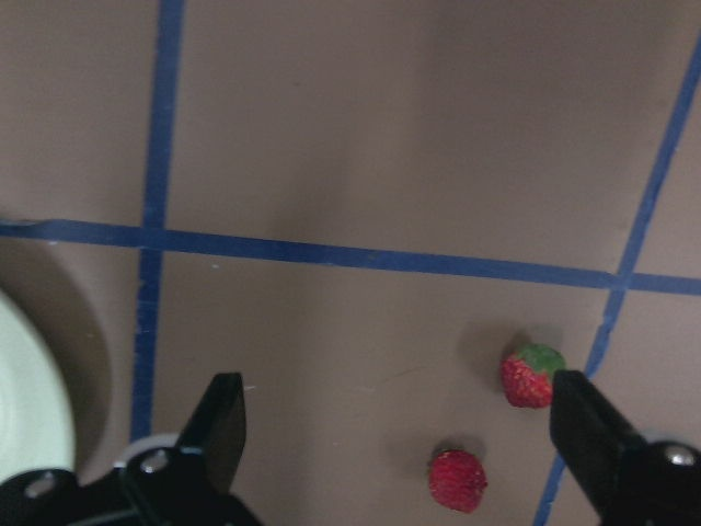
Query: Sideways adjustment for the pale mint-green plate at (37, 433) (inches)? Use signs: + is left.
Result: 6.1
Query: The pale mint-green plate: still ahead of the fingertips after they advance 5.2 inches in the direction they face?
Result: Nope
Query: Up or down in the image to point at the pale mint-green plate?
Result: down
